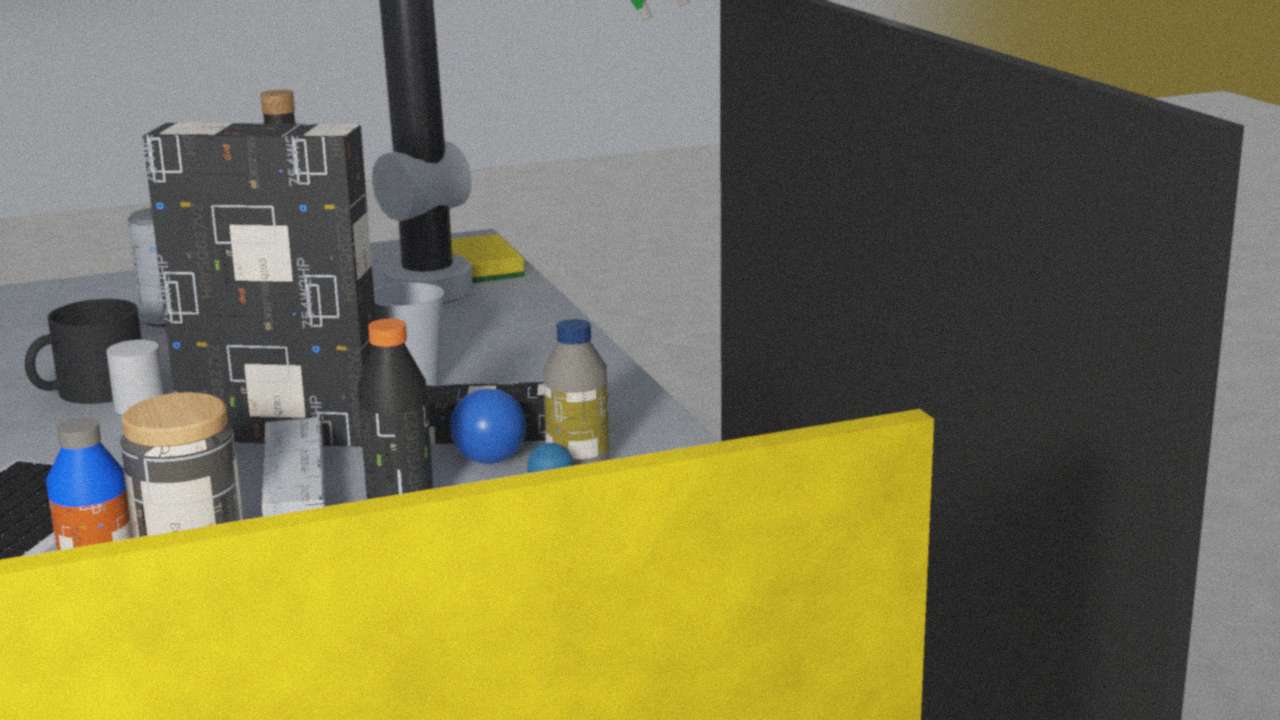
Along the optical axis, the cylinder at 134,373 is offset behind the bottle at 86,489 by 0.37 metres.
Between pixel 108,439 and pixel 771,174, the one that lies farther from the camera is pixel 771,174.
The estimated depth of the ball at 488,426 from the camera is 1.47 metres.
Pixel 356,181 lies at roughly 1.48 metres from the camera.
